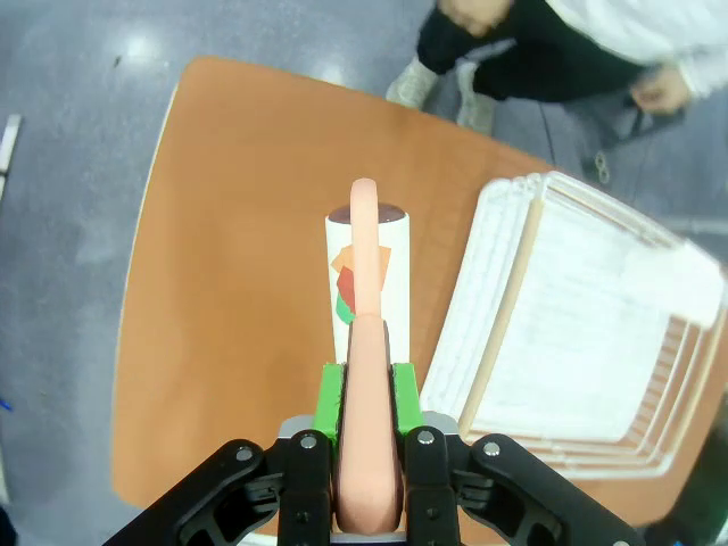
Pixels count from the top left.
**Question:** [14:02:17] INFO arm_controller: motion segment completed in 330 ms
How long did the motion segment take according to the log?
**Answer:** 330 ms

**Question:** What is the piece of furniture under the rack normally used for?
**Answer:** It's a table, normally used for putting things on.

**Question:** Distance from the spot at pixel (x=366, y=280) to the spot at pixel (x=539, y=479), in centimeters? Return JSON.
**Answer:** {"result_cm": 10.4}

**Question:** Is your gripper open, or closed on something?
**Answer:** Closed on a pinkish object.

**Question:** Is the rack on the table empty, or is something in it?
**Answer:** It has something white in it.

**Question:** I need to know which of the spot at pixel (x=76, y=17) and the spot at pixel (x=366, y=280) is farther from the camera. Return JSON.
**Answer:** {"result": "spot at pixel (x=76, y=17)"}

